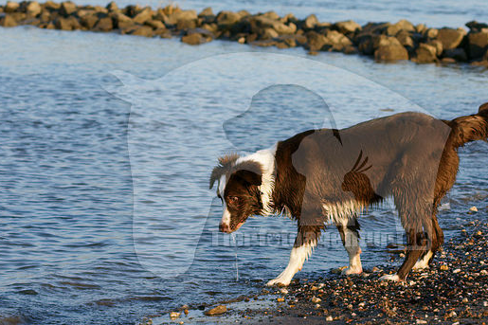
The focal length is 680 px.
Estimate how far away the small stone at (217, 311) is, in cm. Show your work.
Endpoints: (204, 314), (227, 307)
Actual size ~ 22.6 cm
Size in pixels = sqrt((227 - 204)**2 + (314 - 307)**2) = 24 px
Distance from the camera = focal length * actual size / size in pixels = 680 * 22.6 / 24 = 640.3 cm
